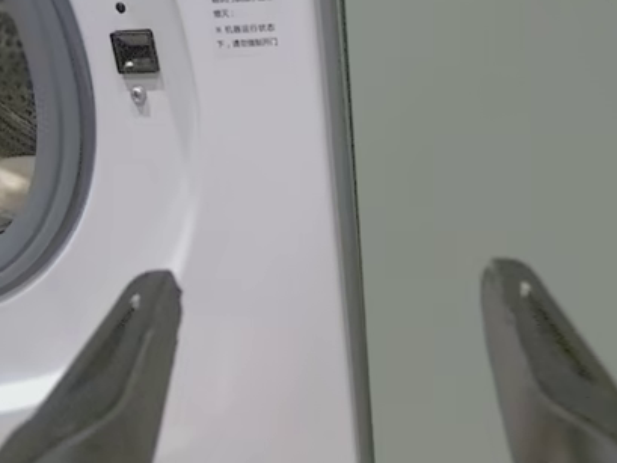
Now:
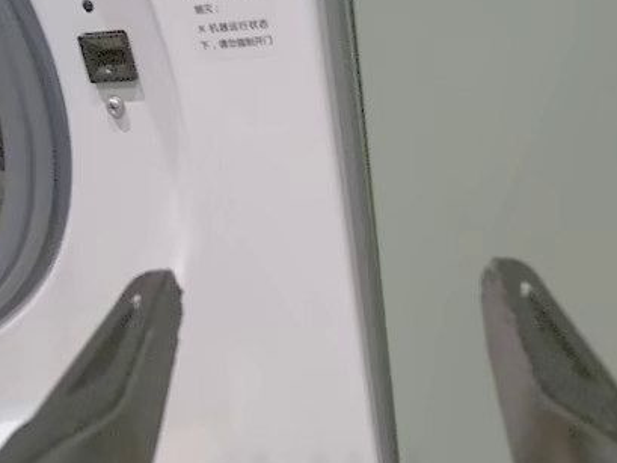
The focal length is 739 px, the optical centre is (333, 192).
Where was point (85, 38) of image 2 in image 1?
[116, 35]
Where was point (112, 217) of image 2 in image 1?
[127, 195]
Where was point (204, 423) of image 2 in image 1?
[199, 381]
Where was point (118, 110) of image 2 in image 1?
[140, 98]
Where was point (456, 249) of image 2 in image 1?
[438, 234]
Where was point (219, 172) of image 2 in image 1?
[226, 154]
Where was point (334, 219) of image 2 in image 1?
[323, 197]
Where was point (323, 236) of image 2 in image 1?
[313, 212]
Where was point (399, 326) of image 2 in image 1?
[375, 294]
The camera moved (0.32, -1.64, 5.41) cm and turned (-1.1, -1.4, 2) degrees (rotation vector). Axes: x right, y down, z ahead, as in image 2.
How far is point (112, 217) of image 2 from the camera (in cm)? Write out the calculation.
Same point in image 1: (127, 195)
Lens distortion: small
With the camera's turn undone = (127, 195) rotated by (1.1, 1.4, -2) degrees = (146, 188)
Parallax in x = 146 - 112 = 34 px
Pixels from centre = 146 - 333 = -187 px
Depth = (focal length · move right - pixels from centre · move ahead) / parallax = (739 · 0.32 - (-187) · 5.41) / 34 = (236.48 - (-1011.67)) / 34 = 1248.15 / 34 = 36.7 cm
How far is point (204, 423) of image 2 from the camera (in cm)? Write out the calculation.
Same point in image 1: (199, 381)
Lens distortion: small
With the camera's turn undone = (199, 381) rotated by (1.1, 1.4, -2) degrees = (225, 369)
Parallax in y = 369 - 423 = -54 px
Pixels from centre = 369 - 192 = 177 px
Depth = (focal length · move down - pixels from centre · move ahead) / parallax = (739 · (-1.64) - 177 · 5.41) / (-54) = (-1211.96 - 957.57) / (-54) = -2169.53 / (-54) = 40.2 cm
